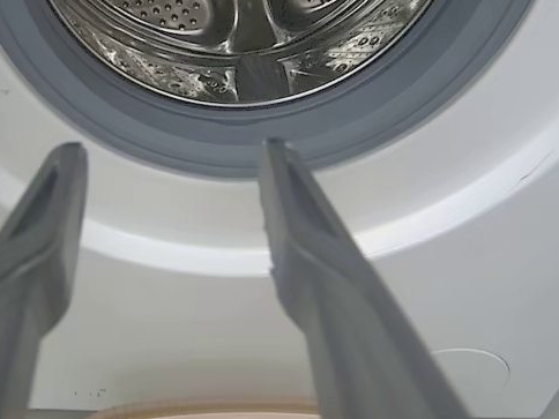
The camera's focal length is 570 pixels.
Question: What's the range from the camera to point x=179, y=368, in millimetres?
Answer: That's 540 millimetres.

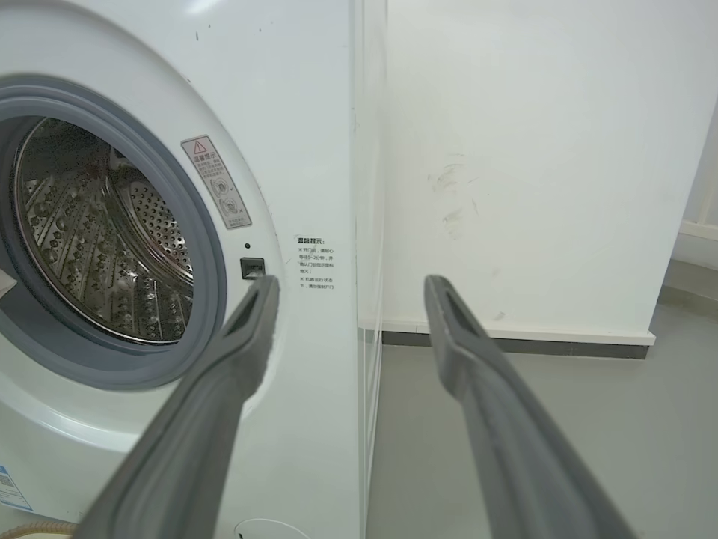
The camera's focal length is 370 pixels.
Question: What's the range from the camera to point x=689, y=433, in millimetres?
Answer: That's 754 millimetres.

